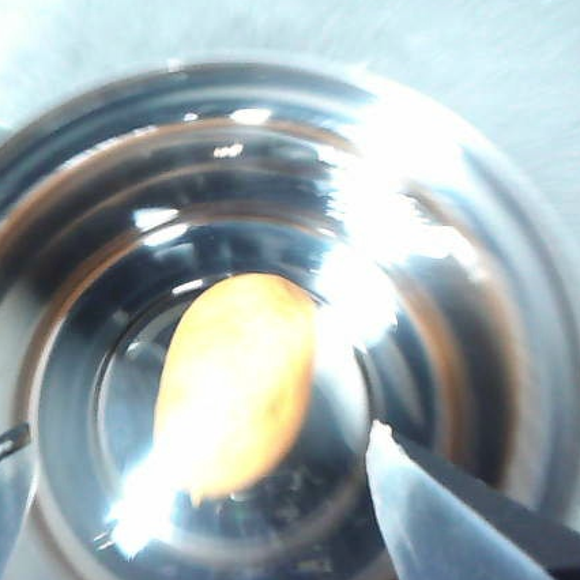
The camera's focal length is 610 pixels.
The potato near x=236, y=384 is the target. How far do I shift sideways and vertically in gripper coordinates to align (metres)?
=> Move 0.013 metres right and 0.030 metres down.
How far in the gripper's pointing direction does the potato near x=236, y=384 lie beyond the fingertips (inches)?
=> Close to 3.3 inches.
